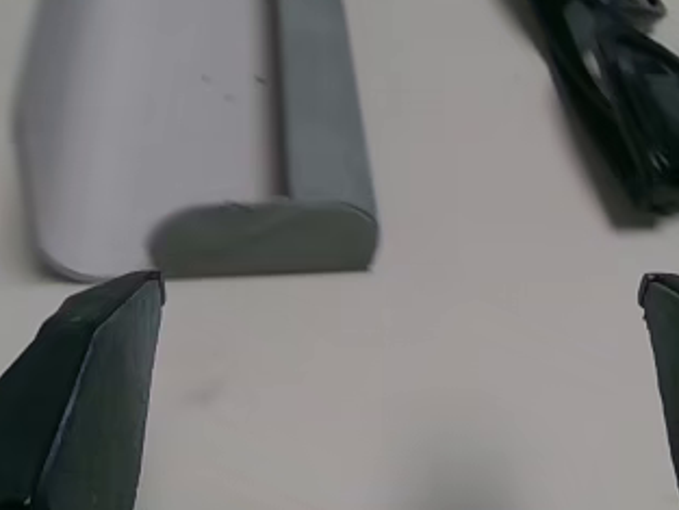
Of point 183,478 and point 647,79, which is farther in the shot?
point 647,79

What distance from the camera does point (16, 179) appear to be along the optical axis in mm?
241

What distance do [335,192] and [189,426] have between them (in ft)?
0.21

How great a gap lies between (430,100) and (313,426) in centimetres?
11.9

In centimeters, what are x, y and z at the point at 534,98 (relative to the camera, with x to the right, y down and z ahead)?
(6.1, -4.9, 26.8)

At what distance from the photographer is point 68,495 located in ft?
0.27

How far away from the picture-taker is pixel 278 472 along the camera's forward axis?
18.5 cm

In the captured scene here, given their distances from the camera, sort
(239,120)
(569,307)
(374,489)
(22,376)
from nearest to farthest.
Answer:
(22,376) → (374,489) → (569,307) → (239,120)

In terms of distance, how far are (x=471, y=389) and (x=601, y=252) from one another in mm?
57

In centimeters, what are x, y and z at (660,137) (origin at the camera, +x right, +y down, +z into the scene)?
(8.8, -3.2, 23.4)

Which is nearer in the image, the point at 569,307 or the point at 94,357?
the point at 94,357

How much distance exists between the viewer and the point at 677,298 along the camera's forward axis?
0.366 ft

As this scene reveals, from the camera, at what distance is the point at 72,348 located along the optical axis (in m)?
0.10

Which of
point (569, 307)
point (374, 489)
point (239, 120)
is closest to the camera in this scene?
point (374, 489)

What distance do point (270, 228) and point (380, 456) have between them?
60 millimetres

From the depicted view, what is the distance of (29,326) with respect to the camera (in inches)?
8.20

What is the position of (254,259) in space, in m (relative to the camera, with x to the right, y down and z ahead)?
(-0.021, 0.001, 0.215)

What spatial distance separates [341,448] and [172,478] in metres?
0.04

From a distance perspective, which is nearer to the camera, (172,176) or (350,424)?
(350,424)

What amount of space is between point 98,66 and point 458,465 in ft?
0.56

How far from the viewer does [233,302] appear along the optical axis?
215 mm

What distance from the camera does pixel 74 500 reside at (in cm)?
8.5

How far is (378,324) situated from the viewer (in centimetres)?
21.1
